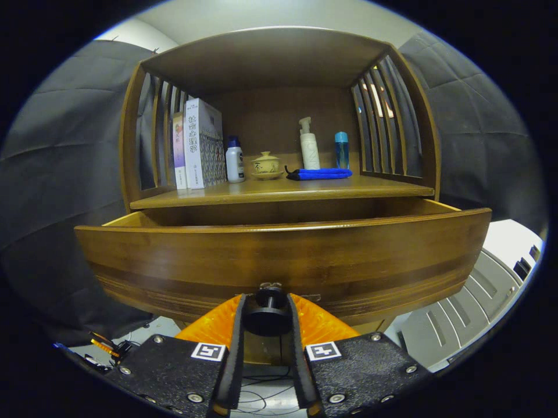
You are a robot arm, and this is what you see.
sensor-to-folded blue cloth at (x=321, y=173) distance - 0.412 m.
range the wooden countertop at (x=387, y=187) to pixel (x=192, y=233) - 0.278 m.
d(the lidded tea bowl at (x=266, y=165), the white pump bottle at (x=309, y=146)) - 0.134 m.
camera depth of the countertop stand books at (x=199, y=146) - 0.361 m.
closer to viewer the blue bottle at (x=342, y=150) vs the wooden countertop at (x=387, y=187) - The wooden countertop.
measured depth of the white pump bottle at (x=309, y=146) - 0.474 m.
